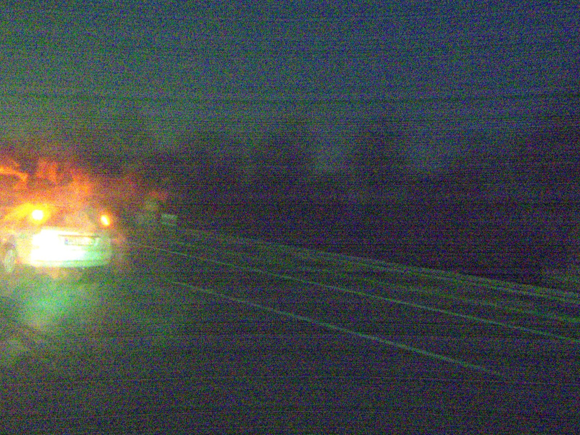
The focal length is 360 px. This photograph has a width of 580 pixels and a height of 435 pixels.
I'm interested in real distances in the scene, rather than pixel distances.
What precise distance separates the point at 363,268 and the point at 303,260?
270 centimetres

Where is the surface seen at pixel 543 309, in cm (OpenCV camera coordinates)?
(756, 262, 1045)

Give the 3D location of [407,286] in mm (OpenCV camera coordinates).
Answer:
(3981, 2229, 11954)

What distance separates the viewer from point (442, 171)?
18992mm

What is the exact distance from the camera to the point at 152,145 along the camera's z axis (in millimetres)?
32963

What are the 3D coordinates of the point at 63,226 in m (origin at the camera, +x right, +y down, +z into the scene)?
(-3.52, 0.14, 5.61)

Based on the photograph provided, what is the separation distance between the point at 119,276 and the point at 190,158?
22051 mm

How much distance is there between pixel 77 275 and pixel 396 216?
619 inches

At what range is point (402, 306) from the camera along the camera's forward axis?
8308mm

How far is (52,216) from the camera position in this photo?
19.3ft

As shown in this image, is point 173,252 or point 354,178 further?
point 354,178

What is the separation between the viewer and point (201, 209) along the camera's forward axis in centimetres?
2587

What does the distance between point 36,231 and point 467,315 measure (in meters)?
8.95

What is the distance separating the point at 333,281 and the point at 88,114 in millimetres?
33631

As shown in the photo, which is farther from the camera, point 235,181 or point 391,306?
point 235,181

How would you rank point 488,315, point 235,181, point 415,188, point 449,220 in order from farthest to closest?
point 235,181
point 415,188
point 449,220
point 488,315

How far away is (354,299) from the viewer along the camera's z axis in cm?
857

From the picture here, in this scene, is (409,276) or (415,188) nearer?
(409,276)

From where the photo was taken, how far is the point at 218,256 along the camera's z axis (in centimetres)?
1404

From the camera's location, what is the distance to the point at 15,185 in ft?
126

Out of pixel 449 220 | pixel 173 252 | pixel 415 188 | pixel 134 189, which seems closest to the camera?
pixel 173 252

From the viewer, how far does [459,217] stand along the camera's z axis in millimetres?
19018

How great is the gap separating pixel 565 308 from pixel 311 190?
16.2 meters
